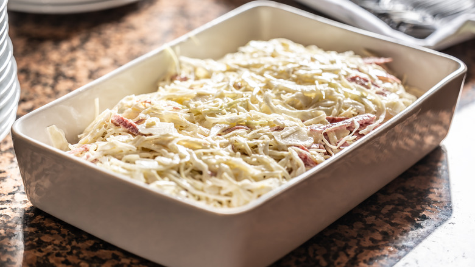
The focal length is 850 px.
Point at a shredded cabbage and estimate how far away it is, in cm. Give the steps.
Position in the image: (242, 121)
Opposite edges: (69, 153), (401, 85)
Size in pixels = √((401 − 69)² + (153 − 85)²) = 339 px
Physical size ≈ 24.0 cm
Depth = focal length × physical size / size in pixels = 850 × 24.0 / 339 = 60.2 cm
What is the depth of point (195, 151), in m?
0.56
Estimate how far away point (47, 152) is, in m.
0.54
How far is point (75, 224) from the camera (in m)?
0.56
